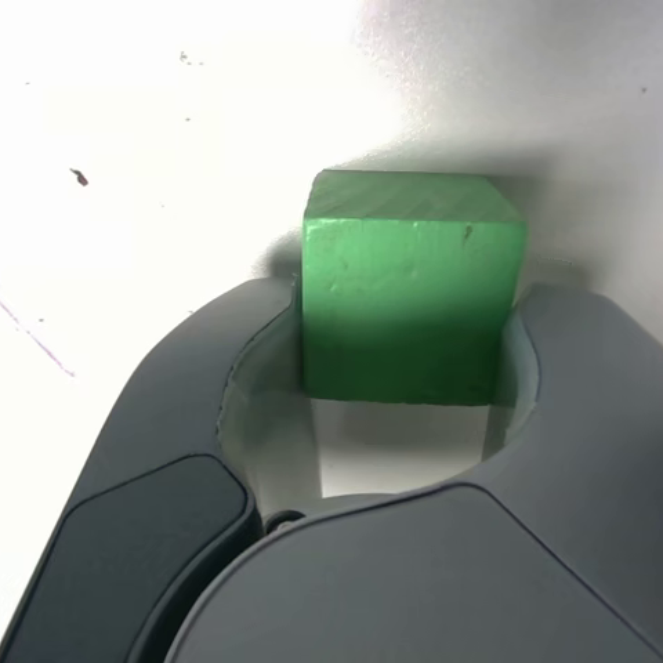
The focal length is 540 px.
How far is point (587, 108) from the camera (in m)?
0.117
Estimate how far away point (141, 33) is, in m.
0.119
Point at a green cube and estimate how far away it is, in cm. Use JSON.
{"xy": [413, 254], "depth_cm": 9.6}
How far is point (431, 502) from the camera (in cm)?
6.1
